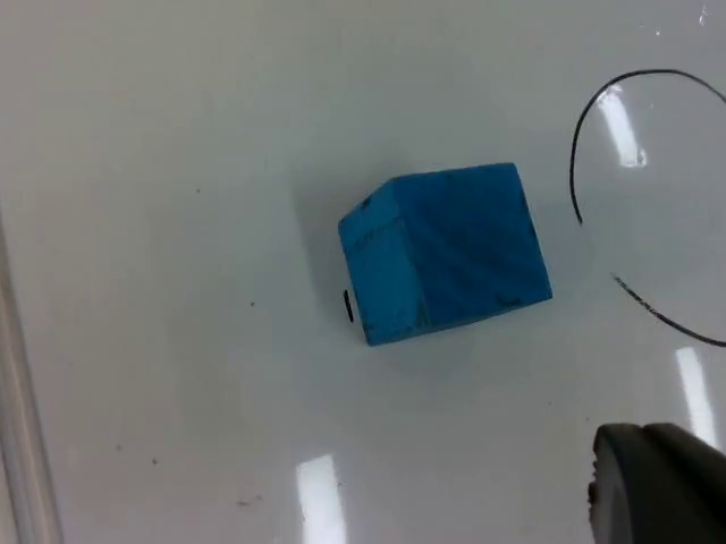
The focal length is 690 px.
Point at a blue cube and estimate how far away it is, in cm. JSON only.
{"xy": [445, 252], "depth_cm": 22.3}
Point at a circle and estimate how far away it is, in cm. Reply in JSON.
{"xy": [635, 204], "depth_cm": 33.0}
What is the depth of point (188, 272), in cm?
24.2
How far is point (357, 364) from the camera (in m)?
0.26
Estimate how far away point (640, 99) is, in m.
0.35
